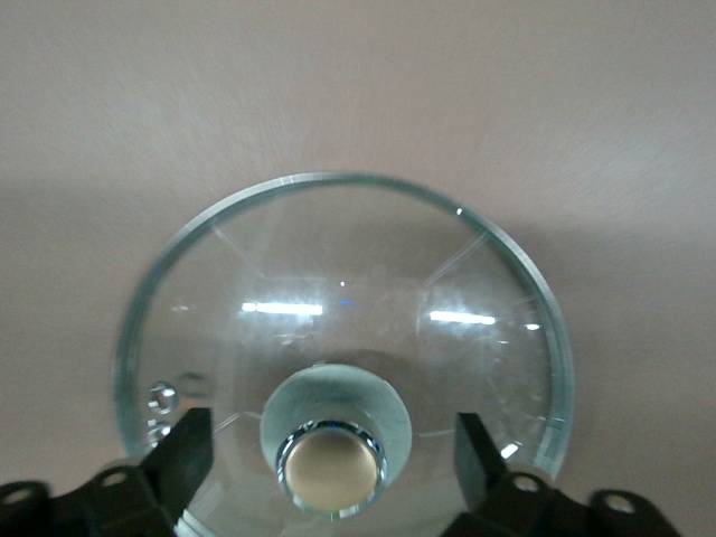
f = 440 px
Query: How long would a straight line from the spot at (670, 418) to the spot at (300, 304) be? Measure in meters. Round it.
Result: About 0.21 meters.
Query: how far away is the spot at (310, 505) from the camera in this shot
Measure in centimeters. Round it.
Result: Looks like 17 centimeters.
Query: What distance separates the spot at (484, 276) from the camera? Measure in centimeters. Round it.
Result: The camera is 22 centimeters from the spot at (484, 276).
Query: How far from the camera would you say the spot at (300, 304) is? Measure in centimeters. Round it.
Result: 23 centimeters from the camera.
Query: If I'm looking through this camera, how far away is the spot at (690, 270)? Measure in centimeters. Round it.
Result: Maybe 22 centimeters.
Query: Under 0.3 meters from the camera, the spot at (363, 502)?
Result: Yes.
